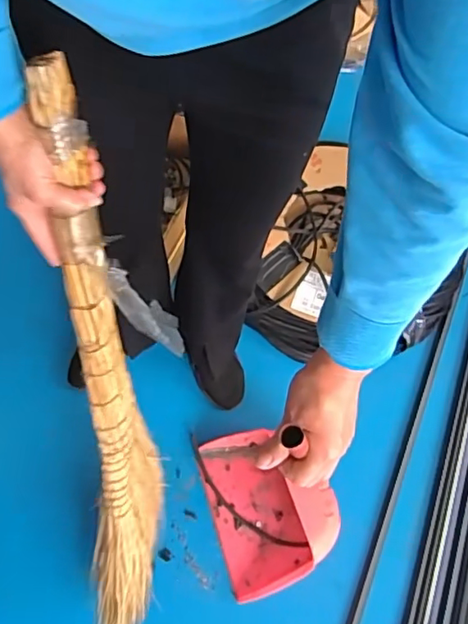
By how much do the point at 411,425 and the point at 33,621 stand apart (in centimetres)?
81.9

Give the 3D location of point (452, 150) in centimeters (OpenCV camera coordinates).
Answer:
(12.6, -9.3, 32.1)

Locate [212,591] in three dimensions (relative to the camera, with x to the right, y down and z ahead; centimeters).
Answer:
(-3.9, 48.2, 100.8)

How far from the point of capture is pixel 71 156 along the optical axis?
1.593 feet

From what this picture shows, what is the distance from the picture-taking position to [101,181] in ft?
1.740

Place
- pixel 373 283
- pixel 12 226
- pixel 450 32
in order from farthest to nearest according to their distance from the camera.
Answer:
1. pixel 12 226
2. pixel 373 283
3. pixel 450 32

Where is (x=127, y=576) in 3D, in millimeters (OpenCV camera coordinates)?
(-153, 373, 818)

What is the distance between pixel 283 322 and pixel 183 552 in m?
0.486

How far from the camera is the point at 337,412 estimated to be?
1.617 feet

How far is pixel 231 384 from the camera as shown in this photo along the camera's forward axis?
1.145 metres

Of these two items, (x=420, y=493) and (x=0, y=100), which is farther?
(x=420, y=493)

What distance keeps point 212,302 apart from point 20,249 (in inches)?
55.17

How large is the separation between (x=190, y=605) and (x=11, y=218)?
163.4 centimetres

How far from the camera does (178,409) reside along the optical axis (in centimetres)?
112.4

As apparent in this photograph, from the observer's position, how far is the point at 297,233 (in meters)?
1.287

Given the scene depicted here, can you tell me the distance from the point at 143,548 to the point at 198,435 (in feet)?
0.981

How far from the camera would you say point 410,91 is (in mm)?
310

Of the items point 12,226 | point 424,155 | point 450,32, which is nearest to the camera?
point 450,32

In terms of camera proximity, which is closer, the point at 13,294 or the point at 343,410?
the point at 343,410

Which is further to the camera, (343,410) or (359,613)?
(359,613)

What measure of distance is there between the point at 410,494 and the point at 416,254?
0.825 m

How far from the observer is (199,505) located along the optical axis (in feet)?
3.501

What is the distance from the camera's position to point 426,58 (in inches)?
10.91
